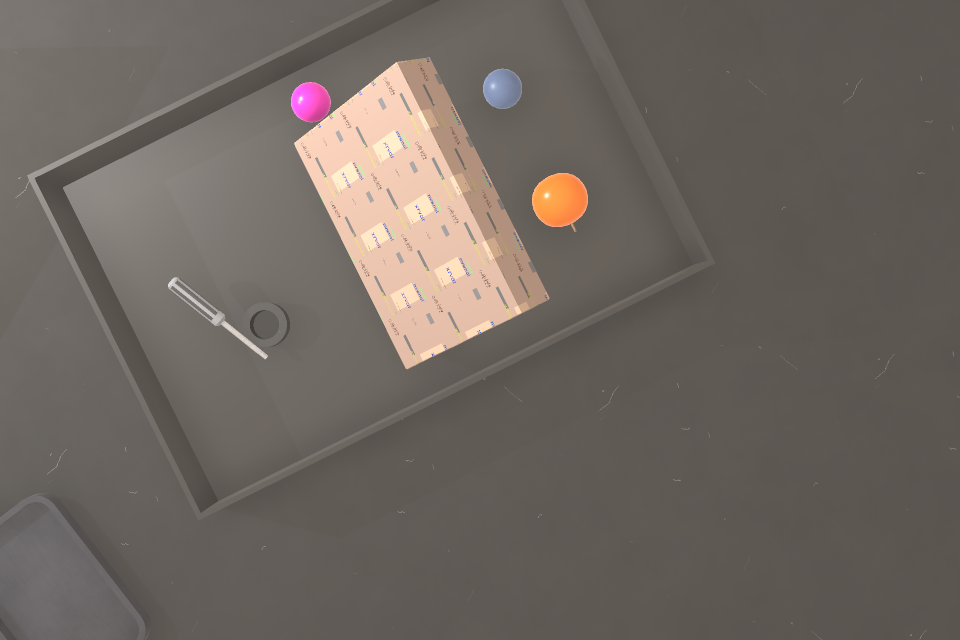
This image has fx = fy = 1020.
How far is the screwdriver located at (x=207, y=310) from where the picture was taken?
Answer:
109.5 cm, roughly.
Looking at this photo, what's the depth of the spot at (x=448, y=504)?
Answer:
Around 113.7 cm.
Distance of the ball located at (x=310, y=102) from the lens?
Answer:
109.3 cm, roughly.
